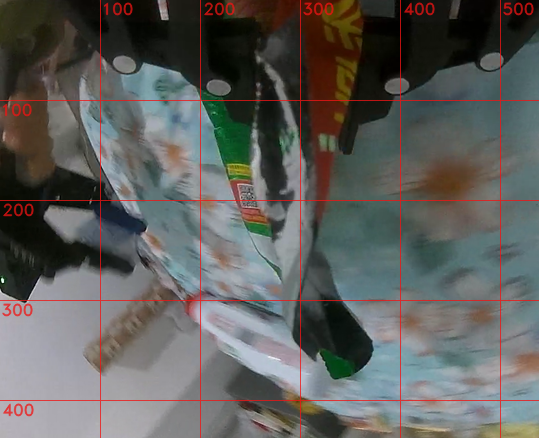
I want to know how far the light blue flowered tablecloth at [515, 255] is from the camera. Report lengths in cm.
11.5 centimetres
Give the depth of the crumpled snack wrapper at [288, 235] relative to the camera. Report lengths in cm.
8.8 centimetres
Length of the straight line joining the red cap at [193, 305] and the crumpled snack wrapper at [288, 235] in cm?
31.8 centimetres
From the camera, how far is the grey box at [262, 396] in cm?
116.3 centimetres
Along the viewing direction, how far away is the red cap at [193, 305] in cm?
37.1 centimetres
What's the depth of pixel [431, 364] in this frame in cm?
20.0 centimetres
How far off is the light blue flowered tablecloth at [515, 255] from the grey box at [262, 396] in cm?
128.8 centimetres
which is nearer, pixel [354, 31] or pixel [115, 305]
pixel [354, 31]
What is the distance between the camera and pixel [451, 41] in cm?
5.5 centimetres
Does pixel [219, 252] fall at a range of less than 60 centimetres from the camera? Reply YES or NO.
YES
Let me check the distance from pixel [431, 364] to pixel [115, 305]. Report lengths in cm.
194.6 centimetres
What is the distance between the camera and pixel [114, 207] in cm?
27.5 centimetres
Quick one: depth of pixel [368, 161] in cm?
13.8 centimetres
